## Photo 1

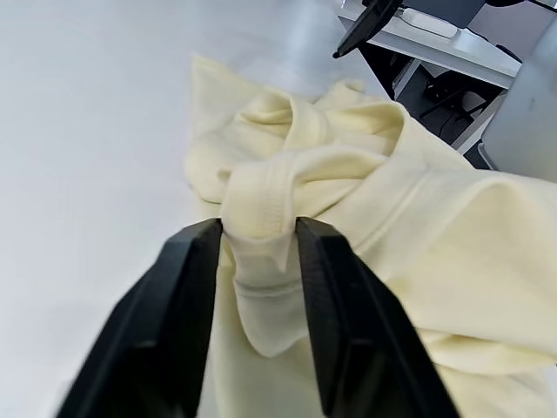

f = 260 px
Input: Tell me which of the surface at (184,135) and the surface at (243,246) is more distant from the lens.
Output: The surface at (184,135).
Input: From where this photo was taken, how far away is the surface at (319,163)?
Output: About 4.5 inches.
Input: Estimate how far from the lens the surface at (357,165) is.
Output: About 4.9 inches.
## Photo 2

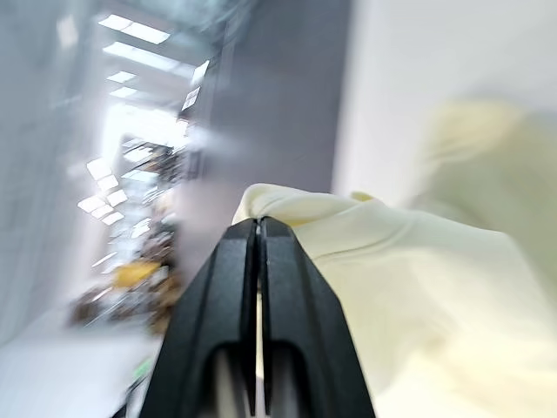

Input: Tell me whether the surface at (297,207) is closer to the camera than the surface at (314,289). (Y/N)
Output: N.
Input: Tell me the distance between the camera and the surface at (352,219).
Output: About 4.6 inches.
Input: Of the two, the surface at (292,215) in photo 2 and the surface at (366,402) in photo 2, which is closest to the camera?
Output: The surface at (366,402) in photo 2.
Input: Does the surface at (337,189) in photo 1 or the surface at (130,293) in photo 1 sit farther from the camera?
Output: The surface at (337,189) in photo 1.
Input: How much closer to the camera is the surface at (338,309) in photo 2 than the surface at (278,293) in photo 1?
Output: 1.7 inches.
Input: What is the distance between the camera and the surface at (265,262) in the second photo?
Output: About 2.6 inches.
